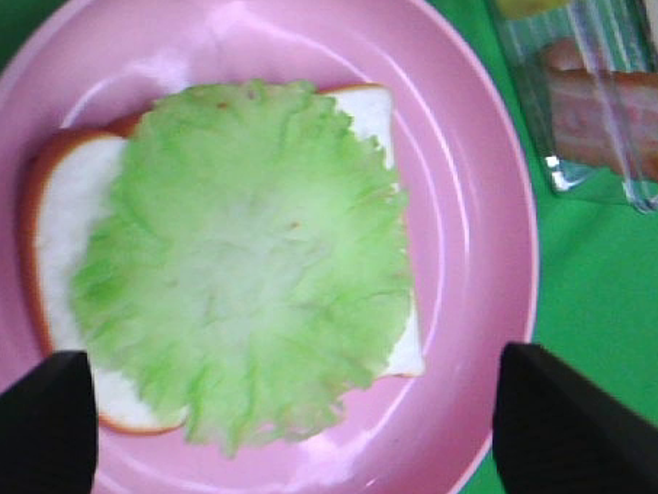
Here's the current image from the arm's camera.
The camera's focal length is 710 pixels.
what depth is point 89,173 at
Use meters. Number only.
0.20
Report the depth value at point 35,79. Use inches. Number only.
7
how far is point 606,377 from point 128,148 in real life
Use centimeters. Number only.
26
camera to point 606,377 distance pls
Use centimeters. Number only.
36
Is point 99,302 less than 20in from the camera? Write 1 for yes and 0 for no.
1
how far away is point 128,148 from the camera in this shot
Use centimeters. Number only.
20
